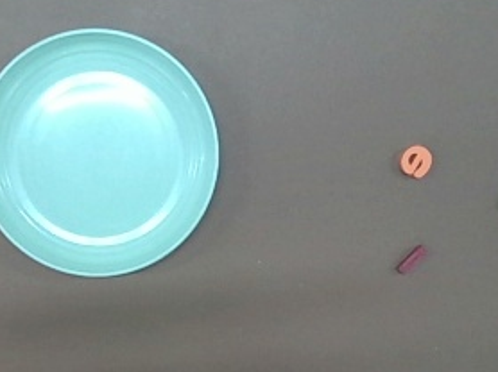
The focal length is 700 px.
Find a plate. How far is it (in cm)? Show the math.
Location: (95, 133)
Endpoints: (95, 29), (95, 276)
Size in pixels = 276 − 29 = 247 px
Physical size ≈ 19.8 cm
Depth = focal length × physical size ÷ size in pixels = 700 × 19.8 ÷ 247 = 56.1 cm
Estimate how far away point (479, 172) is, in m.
0.585
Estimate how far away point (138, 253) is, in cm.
58.0
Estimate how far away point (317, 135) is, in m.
0.578
